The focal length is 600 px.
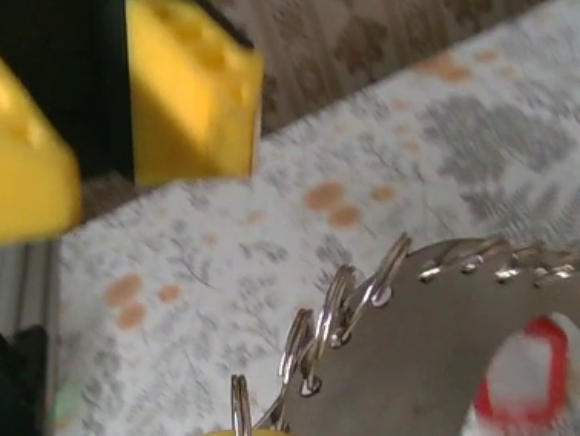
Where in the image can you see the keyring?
(349, 303)

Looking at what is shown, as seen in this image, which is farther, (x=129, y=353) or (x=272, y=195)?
(x=272, y=195)

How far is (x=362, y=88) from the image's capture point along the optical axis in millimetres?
752

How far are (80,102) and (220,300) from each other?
0.318 m

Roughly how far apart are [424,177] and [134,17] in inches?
15.52

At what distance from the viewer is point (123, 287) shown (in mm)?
542

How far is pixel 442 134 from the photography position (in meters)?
0.560

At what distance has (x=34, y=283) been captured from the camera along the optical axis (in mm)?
591

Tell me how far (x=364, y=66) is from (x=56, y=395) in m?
0.506

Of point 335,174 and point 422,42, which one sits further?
point 422,42

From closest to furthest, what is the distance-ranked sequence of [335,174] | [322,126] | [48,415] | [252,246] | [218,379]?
[218,379]
[48,415]
[252,246]
[335,174]
[322,126]

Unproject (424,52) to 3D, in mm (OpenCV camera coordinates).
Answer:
(162, -201, 751)

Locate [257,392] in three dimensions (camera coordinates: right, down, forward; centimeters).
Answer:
(-2.3, 11.9, 40.6)

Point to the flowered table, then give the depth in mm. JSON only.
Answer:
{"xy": [479, 126], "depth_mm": 550}

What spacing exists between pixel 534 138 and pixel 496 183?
0.197ft

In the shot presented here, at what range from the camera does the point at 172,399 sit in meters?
0.422

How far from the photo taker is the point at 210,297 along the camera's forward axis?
19.43 inches

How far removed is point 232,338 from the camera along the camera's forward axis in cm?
45.0

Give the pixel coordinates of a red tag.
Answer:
(525, 373)

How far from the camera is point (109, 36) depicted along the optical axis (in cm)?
17.3
